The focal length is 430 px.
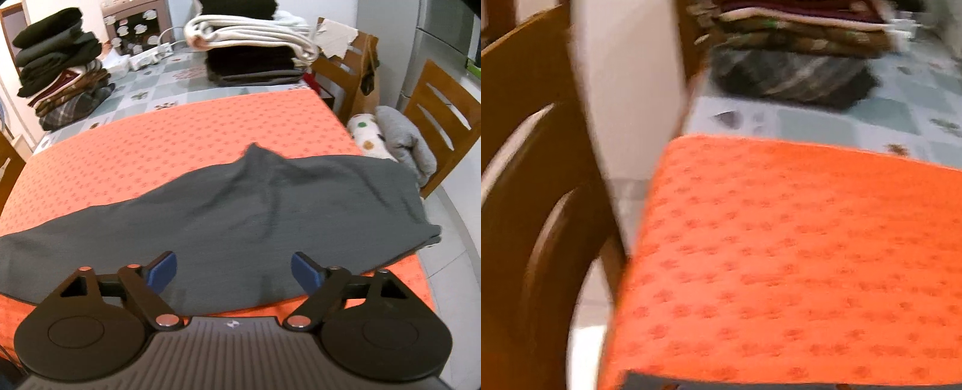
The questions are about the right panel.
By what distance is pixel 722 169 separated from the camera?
415mm

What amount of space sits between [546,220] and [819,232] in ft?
1.00

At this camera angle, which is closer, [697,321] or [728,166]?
[697,321]

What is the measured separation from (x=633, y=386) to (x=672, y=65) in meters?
1.12

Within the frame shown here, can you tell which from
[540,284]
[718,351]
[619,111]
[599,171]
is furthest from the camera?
[619,111]

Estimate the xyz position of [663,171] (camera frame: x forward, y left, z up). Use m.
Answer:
(0.406, 0.054, 0.023)

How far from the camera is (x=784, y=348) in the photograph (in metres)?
0.27

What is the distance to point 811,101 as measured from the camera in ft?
1.75

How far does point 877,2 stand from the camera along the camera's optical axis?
0.47 m

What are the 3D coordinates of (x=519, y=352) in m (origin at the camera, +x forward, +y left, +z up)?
(0.341, 0.184, -0.132)

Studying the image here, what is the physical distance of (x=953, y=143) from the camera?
1.758ft

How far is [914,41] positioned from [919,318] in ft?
2.76

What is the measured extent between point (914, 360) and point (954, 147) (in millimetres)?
366

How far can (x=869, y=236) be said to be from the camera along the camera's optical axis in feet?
1.19

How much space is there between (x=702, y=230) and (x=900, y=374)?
0.611 feet

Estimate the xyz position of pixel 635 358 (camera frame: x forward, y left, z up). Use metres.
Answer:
(0.252, 0.055, -0.100)

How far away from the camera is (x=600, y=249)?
0.60 m

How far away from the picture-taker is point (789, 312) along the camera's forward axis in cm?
29.0

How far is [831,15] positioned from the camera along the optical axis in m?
0.48

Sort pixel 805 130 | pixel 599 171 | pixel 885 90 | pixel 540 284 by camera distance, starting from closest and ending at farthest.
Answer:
pixel 540 284
pixel 805 130
pixel 599 171
pixel 885 90

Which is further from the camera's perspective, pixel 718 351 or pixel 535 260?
pixel 535 260

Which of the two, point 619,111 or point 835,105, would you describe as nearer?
point 835,105

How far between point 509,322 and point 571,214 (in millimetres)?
199
